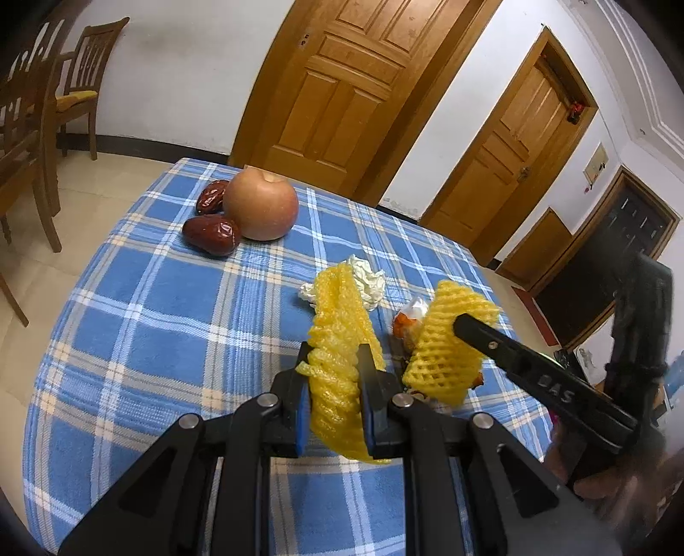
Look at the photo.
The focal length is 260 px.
Question: Pick the farther one: the blue plaid tablecloth @ (x=170, y=300) or the point at (x=275, y=134).
Answer: point at (x=275, y=134)

Question: Say which is more distant from the camera: the apple @ (x=261, y=203) or the point at (x=355, y=191).
Answer: point at (x=355, y=191)

Question: Out of the point at (x=228, y=243) and the point at (x=417, y=151), which is closer in?
Answer: point at (x=228, y=243)

Question: For the log: distance between the blue plaid tablecloth @ (x=170, y=300) and the apple @ (x=261, y=203)? In m, please. Leave out the unit.
Answer: 0.11

Question: depth of the point at (x=452, y=138) relative to the point at (x=212, y=432), how much more
In m, please. Leave out the unit.
Answer: 1.28

Question: Report the depth value at the point at (x=274, y=149). In m, please. Leave out the unit.
Answer: 1.51

Question: How far would I have to move to get from the point at (x=212, y=432) to the point at (x=274, y=149) in a straight line? In m, please. Leave out the unit.
Answer: 1.75

